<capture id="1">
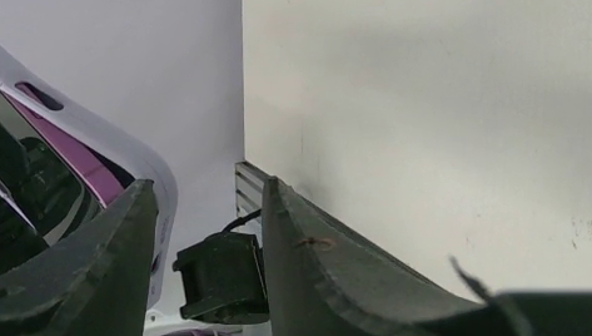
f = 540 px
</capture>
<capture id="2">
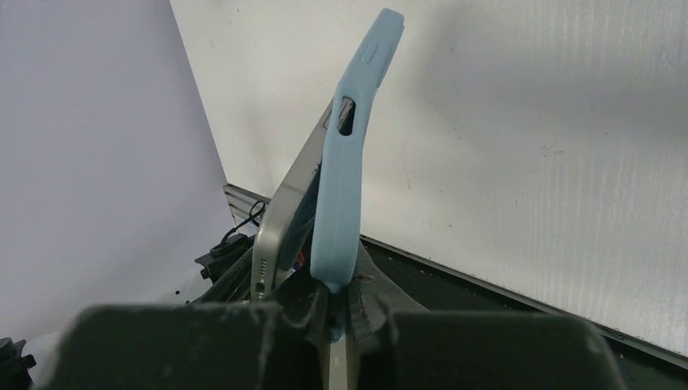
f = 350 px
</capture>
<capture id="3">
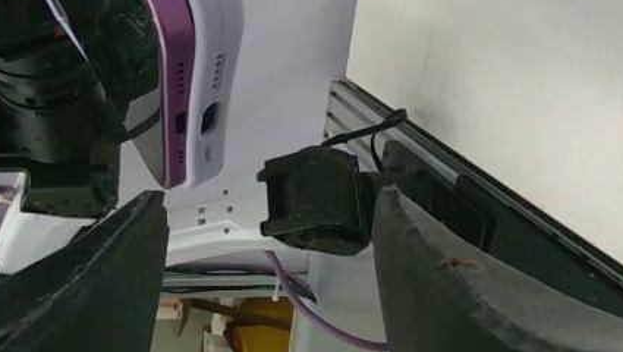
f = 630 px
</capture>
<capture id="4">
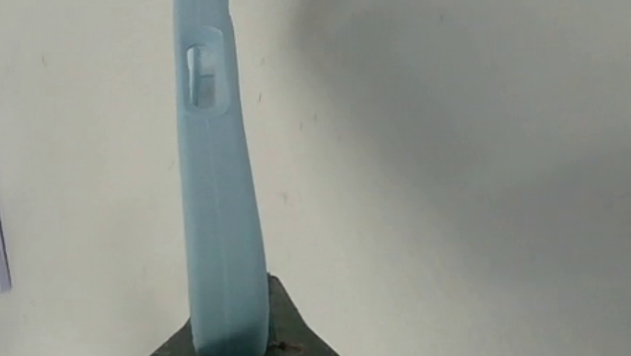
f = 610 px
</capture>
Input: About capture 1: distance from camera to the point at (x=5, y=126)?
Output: 23.5 centimetres
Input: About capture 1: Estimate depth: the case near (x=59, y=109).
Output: 16.3 centimetres
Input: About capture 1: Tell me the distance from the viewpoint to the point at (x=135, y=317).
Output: 10.3 centimetres
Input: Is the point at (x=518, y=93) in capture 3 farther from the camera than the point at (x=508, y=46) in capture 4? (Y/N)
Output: Y
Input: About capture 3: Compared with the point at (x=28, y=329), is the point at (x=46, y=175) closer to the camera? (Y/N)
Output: N
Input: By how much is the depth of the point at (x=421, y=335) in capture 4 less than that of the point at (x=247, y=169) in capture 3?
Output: 62.3 centimetres
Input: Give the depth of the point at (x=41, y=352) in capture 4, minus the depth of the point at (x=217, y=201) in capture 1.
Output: -30.2 centimetres
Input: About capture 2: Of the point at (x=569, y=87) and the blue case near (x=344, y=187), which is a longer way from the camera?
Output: the point at (x=569, y=87)
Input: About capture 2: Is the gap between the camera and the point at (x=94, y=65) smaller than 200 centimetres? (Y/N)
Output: Y
